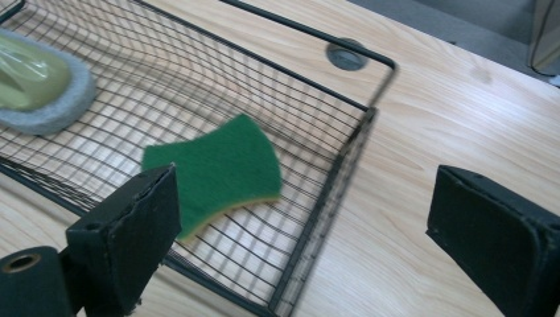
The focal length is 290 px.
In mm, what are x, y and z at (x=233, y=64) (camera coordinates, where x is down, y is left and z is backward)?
(-97, 47, -293)

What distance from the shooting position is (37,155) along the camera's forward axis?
235 mm

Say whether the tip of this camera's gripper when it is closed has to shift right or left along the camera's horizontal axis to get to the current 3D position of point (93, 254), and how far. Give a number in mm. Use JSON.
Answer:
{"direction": "left", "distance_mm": 47}

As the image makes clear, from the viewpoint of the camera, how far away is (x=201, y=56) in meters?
0.294

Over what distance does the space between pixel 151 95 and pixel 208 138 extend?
0.087 m

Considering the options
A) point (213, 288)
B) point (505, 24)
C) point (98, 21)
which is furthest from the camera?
point (505, 24)

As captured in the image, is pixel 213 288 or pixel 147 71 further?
pixel 147 71

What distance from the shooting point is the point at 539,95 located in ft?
1.038

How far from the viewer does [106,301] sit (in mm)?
62

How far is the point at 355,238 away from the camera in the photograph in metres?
0.229

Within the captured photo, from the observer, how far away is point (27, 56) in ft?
0.746

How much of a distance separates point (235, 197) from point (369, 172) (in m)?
0.121

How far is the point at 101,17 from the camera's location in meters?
0.305

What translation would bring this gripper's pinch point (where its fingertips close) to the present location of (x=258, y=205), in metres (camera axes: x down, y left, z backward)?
(0.029, 0.026, -0.122)

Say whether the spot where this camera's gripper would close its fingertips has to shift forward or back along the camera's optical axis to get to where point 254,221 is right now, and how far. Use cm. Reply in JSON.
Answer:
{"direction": "forward", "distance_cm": 11.6}

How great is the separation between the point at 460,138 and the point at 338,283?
0.189 meters

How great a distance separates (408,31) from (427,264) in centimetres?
26.8

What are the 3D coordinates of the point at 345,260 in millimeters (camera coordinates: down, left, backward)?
(79, -51, -221)

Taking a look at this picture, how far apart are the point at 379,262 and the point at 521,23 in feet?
5.221

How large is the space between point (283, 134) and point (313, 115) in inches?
1.44

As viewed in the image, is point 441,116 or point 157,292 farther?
point 441,116

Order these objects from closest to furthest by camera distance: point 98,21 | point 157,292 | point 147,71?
point 157,292 < point 147,71 < point 98,21

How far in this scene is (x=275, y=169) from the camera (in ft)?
0.737

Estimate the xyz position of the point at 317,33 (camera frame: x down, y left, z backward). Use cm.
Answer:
(-6.9, -2.1, -15.7)

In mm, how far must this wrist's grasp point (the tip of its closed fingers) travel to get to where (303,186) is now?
134

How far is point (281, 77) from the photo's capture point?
29.3 cm

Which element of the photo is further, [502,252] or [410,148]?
[410,148]
